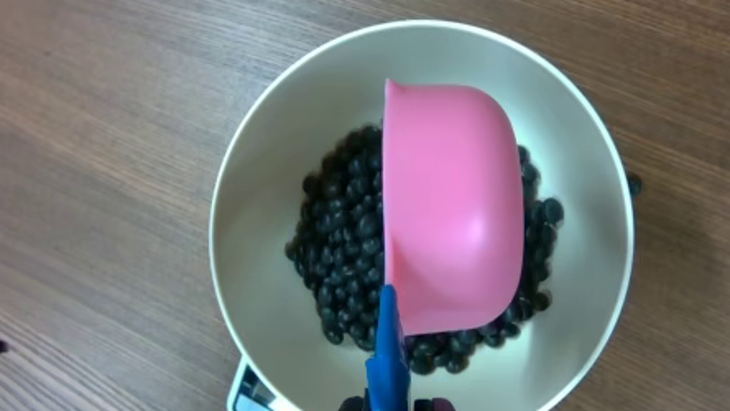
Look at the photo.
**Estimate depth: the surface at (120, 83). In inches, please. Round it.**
Roughly 15 in.

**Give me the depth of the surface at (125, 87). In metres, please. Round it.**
Depth: 0.38 m.

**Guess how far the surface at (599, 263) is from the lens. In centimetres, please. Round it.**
Its depth is about 20 cm.

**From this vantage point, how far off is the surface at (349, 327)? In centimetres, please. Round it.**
About 26 cm.

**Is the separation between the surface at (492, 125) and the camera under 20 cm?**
Yes.

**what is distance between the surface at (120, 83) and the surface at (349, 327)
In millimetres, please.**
approx 245 mm

